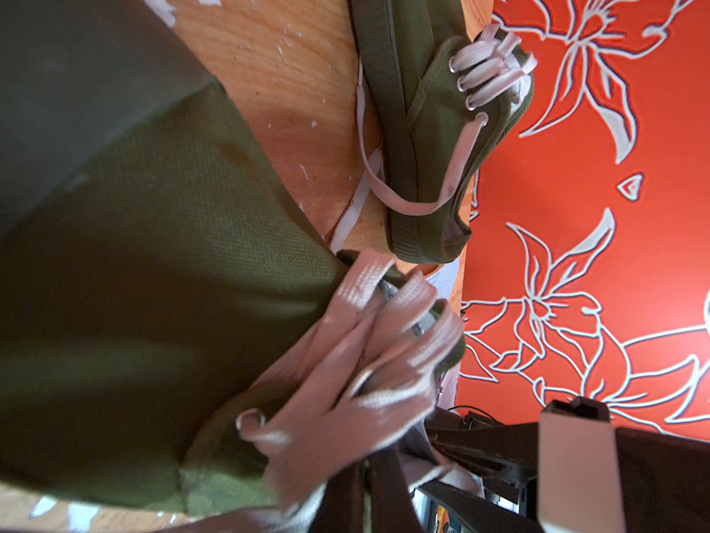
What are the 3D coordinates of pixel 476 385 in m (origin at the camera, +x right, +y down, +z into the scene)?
(0.307, 0.278, 0.745)

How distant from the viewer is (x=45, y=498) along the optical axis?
0.097 metres

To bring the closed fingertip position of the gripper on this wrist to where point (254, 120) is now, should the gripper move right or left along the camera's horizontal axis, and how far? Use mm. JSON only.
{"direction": "left", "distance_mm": 50}

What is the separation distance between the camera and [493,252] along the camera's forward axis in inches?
25.67

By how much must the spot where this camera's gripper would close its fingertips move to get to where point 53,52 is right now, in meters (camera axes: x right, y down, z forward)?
(-0.063, -0.087, -0.037)

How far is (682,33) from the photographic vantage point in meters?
0.430

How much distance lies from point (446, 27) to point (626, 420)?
2.519 ft

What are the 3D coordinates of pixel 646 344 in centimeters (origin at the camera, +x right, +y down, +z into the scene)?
(54.6, 13.6, 54.0)

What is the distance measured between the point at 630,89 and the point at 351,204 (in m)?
0.584

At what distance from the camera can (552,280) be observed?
601mm

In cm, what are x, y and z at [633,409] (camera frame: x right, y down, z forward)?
(55.3, 26.5, 57.5)

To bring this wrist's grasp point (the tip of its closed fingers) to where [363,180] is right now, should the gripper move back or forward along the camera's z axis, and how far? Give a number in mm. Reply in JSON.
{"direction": "forward", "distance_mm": 127}

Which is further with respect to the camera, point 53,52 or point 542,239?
point 542,239

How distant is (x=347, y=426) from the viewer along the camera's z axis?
8.3 cm

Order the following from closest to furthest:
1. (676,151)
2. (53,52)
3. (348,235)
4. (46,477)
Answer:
(53,52) → (46,477) → (348,235) → (676,151)

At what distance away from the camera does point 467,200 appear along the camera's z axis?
1.801 feet

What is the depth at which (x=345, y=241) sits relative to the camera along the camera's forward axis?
21.9 cm

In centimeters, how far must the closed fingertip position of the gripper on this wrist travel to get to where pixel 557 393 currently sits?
73.6

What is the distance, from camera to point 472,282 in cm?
69.2

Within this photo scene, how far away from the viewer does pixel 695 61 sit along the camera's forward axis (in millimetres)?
429

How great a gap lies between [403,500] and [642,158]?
67.7 cm

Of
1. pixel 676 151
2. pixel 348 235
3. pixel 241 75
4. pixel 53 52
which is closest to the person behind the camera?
pixel 53 52

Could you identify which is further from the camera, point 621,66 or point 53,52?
point 621,66

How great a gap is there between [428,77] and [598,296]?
603mm

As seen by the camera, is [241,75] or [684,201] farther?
[684,201]

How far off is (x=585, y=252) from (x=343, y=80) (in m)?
0.593

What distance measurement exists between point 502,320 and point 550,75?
18.42 inches
